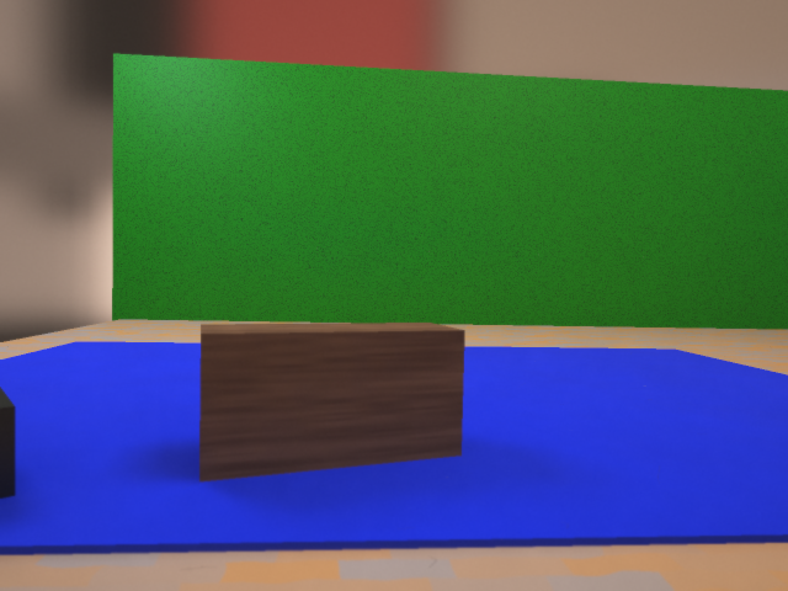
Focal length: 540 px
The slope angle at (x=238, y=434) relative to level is 90 degrees.
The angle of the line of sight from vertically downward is 88 degrees.
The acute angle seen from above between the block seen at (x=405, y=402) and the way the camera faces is 70 degrees.
